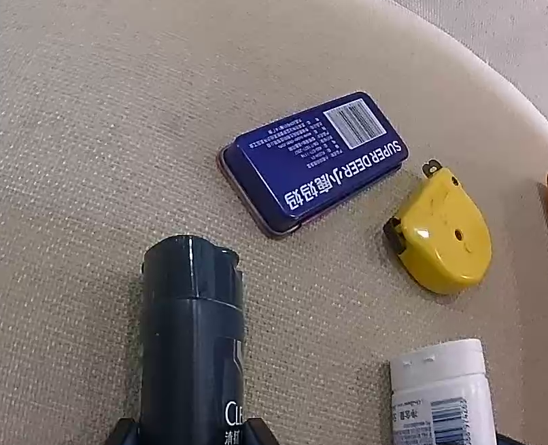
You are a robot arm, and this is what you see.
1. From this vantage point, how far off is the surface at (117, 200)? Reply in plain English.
The surface at (117, 200) lies at roughly 18.2 cm from the camera.
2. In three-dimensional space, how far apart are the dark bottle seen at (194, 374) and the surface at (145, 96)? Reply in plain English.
The 3D distance between the dark bottle seen at (194, 374) and the surface at (145, 96) comes to 12.8 cm.
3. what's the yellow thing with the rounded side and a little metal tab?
looks like a tape measure
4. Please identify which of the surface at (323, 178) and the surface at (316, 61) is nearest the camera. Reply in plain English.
Checking the surface at (323, 178) against the surface at (316, 61), the one with less depth is the surface at (323, 178).
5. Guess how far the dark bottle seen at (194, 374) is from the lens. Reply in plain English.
The camera's distance to the dark bottle seen at (194, 374) comes out to 12.9 cm.
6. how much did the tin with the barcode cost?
can't tell from the photo
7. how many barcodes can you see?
there are two barcodes in view.
